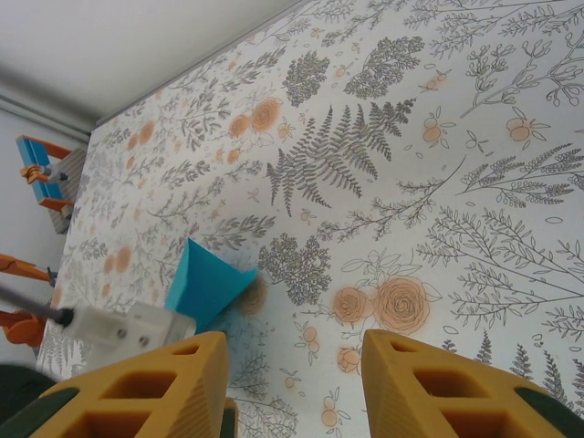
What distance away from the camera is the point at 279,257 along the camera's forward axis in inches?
13.04

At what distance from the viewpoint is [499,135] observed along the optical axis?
24.0 cm

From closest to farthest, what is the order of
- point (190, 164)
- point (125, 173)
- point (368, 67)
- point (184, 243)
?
point (368, 67) < point (184, 243) < point (190, 164) < point (125, 173)

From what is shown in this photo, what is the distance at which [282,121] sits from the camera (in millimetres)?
377

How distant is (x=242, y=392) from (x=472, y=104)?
30.0 cm

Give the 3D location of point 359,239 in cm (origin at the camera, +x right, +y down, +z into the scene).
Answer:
(5.3, 1.7, 28.5)

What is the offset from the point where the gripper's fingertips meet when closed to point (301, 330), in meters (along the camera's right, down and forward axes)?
(0.007, 0.058, 0.203)

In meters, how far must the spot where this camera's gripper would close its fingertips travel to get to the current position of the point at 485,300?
0.174

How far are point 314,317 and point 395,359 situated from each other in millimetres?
223

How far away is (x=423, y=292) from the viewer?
0.801 feet

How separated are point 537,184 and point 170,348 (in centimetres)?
23.1

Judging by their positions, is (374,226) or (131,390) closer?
(131,390)

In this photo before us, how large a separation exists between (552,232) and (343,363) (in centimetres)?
16.2

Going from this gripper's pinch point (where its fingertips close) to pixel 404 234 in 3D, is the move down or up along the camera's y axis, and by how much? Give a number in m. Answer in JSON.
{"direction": "up", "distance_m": 0.022}

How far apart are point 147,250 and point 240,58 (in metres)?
0.277

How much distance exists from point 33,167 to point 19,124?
0.085m

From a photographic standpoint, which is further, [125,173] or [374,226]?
[125,173]

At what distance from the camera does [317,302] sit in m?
0.294

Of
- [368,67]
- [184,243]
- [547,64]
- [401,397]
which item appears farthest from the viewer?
[184,243]

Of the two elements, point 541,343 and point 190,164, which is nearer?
point 541,343

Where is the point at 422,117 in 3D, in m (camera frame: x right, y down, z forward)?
(0.101, -0.079, 0.279)

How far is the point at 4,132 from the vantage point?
2.203 ft

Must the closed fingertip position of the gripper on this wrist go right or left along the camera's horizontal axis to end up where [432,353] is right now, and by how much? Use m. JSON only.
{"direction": "right", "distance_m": 0.030}

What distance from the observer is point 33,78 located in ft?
2.243

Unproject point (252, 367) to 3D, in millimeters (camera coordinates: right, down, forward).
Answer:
(-36, 132, 318)

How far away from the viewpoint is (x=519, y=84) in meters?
0.241

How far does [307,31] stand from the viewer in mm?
391
